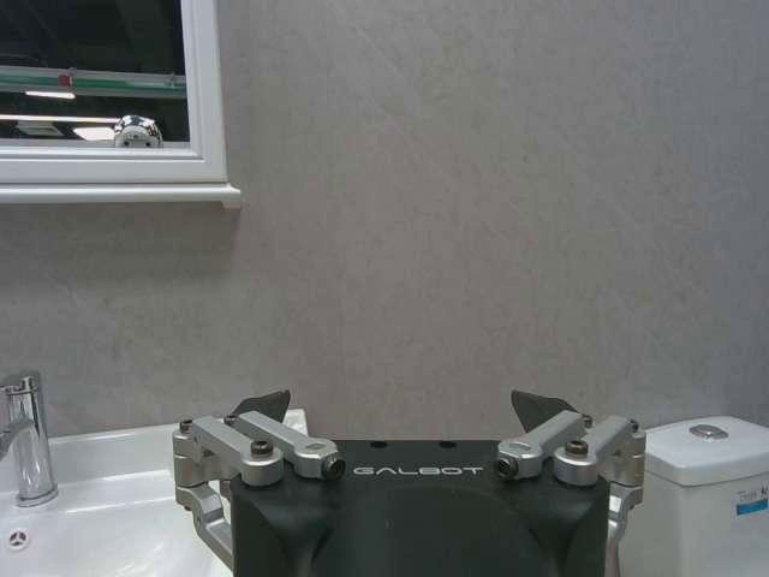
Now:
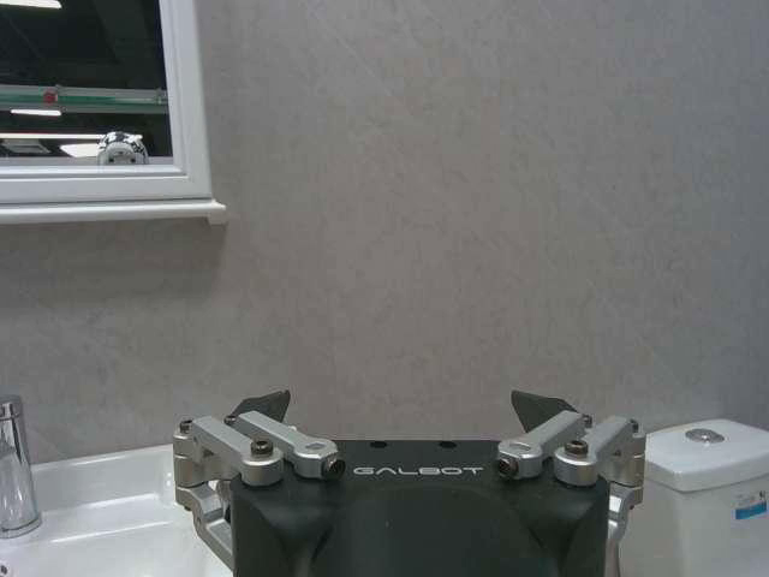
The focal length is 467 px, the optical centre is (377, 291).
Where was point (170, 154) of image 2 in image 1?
[186, 138]
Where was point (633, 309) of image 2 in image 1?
[641, 304]
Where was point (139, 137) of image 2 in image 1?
[154, 121]
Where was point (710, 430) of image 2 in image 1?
[714, 426]
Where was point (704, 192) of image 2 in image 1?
[717, 189]
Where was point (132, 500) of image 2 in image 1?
[144, 476]
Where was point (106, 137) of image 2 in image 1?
[121, 121]
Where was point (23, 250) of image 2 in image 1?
[42, 230]
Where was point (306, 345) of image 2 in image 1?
[316, 330]
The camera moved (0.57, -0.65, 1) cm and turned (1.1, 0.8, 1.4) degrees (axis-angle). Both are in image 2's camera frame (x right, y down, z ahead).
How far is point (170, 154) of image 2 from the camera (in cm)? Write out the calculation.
Match in image 1: (186, 138)
Lens distortion: small
Corrected for the turn = (186, 138) rotated by (-1.1, -0.8, -1.4) degrees = (176, 152)
Parallax in x = 176 - 170 = 6 px, too small to triangulate
Depth ≈ 71.2 cm
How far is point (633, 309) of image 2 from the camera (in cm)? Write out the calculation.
Match in image 1: (641, 304)
Lens distortion: small
Corrected for the turn = (641, 304) rotated by (-1.1, -0.8, -1.4) degrees = (633, 307)
Parallax in y = 307 - 309 = -2 px, too small to triangulate
Depth ≈ 106.2 cm
